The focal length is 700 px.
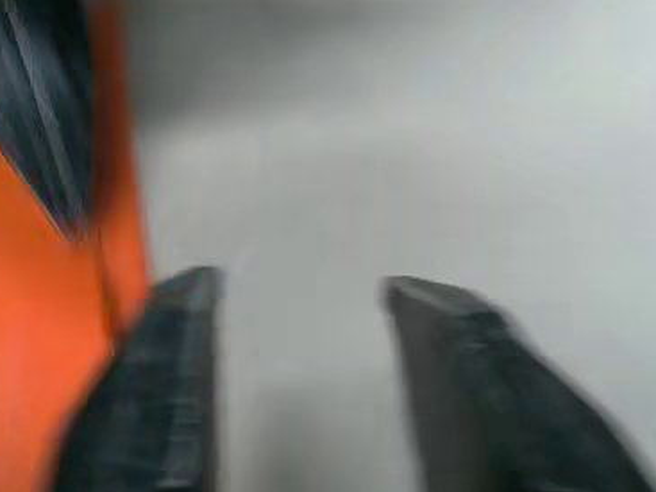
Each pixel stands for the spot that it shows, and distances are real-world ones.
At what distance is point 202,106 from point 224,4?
0.033 meters

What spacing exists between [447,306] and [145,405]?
0.037m

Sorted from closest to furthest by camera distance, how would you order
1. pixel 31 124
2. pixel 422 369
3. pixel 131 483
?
pixel 131 483 → pixel 422 369 → pixel 31 124

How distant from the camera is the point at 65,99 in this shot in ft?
0.424

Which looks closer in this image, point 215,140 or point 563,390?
point 563,390

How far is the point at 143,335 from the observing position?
75 mm

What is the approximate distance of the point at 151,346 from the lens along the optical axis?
0.074m

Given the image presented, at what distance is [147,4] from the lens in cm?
16.6

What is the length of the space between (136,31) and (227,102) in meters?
0.030

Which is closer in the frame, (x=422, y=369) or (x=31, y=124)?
(x=422, y=369)

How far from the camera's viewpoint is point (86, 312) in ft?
0.429

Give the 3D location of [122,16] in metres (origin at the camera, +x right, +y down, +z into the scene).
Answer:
(-0.050, -0.056, 0.163)

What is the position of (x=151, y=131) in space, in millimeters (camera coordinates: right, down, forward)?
(-39, -25, 149)

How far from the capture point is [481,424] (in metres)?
0.071

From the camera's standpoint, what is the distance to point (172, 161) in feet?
0.480

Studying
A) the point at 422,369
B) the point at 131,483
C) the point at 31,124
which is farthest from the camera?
the point at 31,124

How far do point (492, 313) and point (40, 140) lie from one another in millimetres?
90

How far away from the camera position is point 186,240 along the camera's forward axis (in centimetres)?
13.8

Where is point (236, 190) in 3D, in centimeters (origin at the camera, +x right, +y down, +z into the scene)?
(-1.9, -1.2, 14.5)

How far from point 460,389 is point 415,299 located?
0.059 feet

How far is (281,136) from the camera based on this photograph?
155mm
